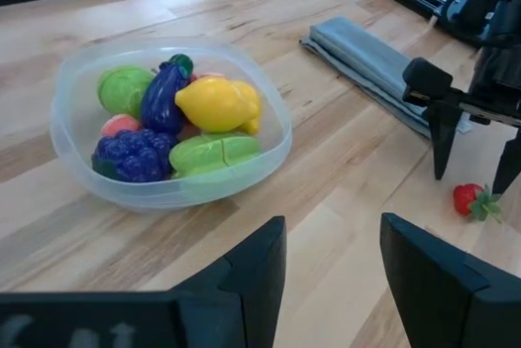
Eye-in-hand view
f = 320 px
Q1. Moving the bowl @ (77, 89) horizontally to reach the red strawberry @ (473, 199): right or left? Format: JSON
A1. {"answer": "right"}

Q2. Which way across the photo must the bowl @ (77, 89) be dragged so that it reaches the dark purple aubergine? Answer right or left. Format: JSON
A2. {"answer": "right"}

Q3. In image coordinates, is the red strawberry @ (473, 199) located right or left of the pink toy ball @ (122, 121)? Format: JSON
A3. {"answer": "right"}

Q4. As the frame is displayed, does the dark purple aubergine sit down or up from the red strawberry @ (473, 199)? Format: JSON
A4. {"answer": "up"}

Q5. Image-space vertical direction needed to move the bowl @ (77, 89) onto the red strawberry @ (473, 199): up or down? Format: JSON
A5. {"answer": "down"}

Q6. which way does the pink toy ball move in the image to get to the red strawberry @ (473, 199), up or down? Format: JSON
A6. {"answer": "down"}

